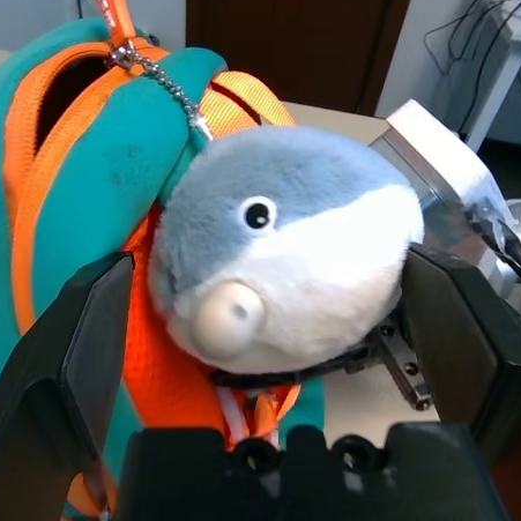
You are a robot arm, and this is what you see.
Is the grey plush toy less than 90 millimeters wide from edge to edge? Reply YES or NO. -> YES
Getting the grey plush toy to the backpack at 71,146 means moving it which way on screen, right or left? -> left
The direction from the backpack at 71,146 to the grey plush toy in the image: down or up? -> down
